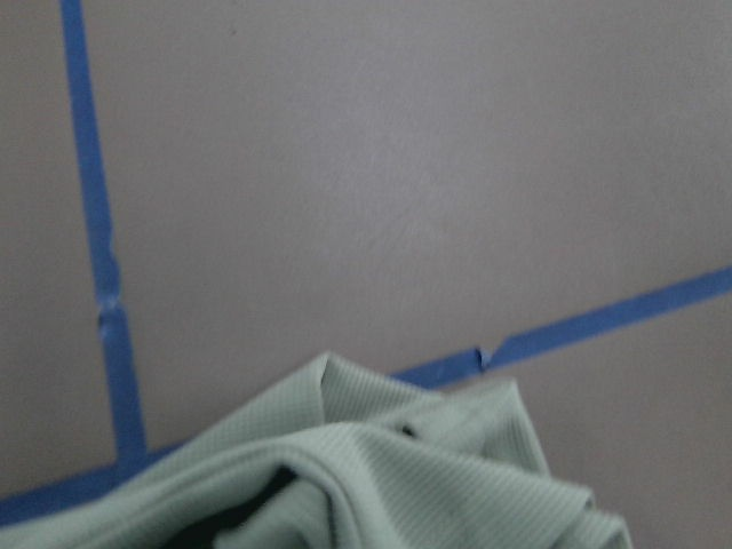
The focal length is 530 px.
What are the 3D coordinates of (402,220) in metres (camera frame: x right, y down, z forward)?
(0.015, -0.023, 0.227)

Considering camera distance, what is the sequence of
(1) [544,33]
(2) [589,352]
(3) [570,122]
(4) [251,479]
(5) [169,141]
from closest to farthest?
(4) [251,479], (2) [589,352], (5) [169,141], (3) [570,122], (1) [544,33]

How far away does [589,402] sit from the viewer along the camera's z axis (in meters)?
0.199

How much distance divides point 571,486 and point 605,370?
4.9 centimetres

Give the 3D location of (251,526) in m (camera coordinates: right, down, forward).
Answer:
(-0.038, 0.083, 0.174)

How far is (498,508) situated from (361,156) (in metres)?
0.154

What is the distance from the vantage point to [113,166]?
0.227m

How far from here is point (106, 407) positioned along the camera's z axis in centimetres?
18.2

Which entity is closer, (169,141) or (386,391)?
(386,391)

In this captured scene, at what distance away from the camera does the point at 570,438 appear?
192mm

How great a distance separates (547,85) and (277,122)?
0.139 m

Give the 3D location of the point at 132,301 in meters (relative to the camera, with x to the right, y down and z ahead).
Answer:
(-0.089, 0.011, 0.201)

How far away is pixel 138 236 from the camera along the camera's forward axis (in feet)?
0.699

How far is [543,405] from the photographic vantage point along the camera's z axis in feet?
0.644

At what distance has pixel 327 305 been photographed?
0.206 metres

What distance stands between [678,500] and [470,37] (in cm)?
23.4

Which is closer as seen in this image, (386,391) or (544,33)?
(386,391)

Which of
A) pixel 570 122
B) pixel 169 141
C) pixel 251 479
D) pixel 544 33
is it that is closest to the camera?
pixel 251 479

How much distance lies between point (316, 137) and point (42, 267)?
0.124 m

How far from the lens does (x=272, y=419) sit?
0.185 meters

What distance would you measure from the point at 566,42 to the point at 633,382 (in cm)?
18.6

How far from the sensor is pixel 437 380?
197mm

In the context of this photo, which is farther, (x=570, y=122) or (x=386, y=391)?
(x=570, y=122)
